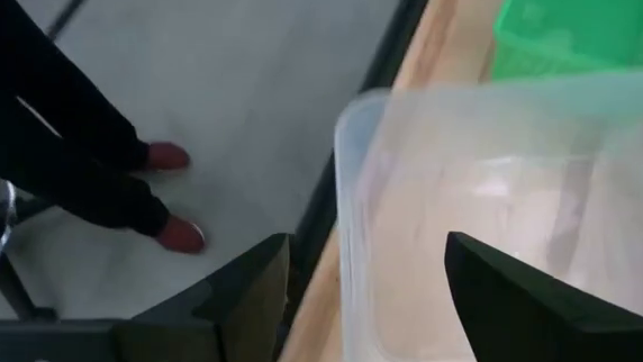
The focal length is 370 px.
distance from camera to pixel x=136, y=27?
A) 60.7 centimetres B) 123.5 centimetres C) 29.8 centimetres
B)
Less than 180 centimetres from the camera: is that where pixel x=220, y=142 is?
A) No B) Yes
B)
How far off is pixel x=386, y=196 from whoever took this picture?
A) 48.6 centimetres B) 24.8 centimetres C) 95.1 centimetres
B)
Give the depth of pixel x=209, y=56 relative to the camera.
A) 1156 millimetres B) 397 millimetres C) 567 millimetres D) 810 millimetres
A)
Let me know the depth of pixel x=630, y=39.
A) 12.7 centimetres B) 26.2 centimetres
B)
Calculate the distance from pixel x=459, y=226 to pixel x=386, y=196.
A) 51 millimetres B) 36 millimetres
A)
